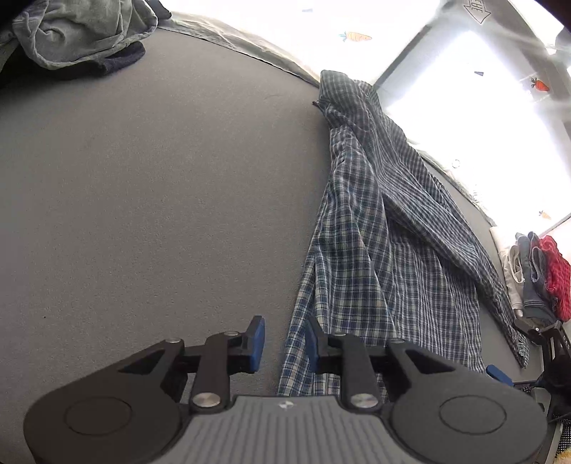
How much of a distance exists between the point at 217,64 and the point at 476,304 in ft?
2.171

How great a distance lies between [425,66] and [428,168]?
0.277 meters

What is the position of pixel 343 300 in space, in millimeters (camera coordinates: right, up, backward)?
(56, -39, -248)

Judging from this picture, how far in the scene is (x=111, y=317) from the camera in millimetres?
166

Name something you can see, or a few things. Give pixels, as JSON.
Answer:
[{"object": "plaid shirt", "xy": [371, 257]}]

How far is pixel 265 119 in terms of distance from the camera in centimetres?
36.4

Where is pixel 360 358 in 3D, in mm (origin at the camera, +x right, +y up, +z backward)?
(26, -34, -85)

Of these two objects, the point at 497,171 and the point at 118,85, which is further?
the point at 497,171

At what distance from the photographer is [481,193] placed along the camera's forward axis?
26.69 inches

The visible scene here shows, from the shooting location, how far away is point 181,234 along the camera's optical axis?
224mm

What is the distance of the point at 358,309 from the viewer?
23.9cm

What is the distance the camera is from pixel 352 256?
25.0 cm

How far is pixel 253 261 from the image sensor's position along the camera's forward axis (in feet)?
0.805

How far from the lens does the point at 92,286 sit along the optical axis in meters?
0.167

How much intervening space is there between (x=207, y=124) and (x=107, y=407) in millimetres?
337

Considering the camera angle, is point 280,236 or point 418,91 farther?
point 418,91

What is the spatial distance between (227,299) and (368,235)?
16.5 centimetres

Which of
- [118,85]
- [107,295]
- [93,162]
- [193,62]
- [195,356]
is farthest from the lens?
[193,62]
